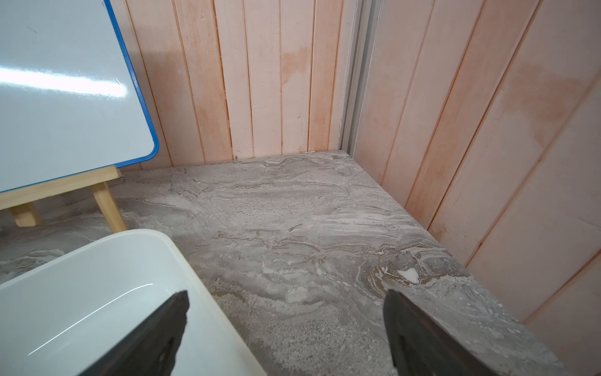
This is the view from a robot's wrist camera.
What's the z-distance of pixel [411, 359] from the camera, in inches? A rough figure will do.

Pixel [411, 359] lies at roughly 3 in from the camera.

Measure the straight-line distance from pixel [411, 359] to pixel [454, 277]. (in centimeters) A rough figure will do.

The real-world distance between pixel [411, 359] and pixel [454, 277] is approximately 22 cm.

